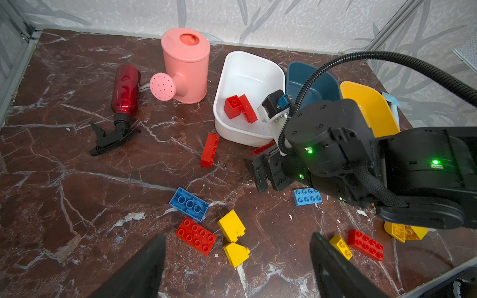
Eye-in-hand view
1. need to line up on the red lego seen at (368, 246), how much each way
Move 10.6 inches to the right and 9.2 inches down.
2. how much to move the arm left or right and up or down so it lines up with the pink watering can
3.8 inches to the left and 4.2 inches up.
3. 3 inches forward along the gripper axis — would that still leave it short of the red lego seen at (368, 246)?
Yes
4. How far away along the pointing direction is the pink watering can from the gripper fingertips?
12.6 inches ahead.
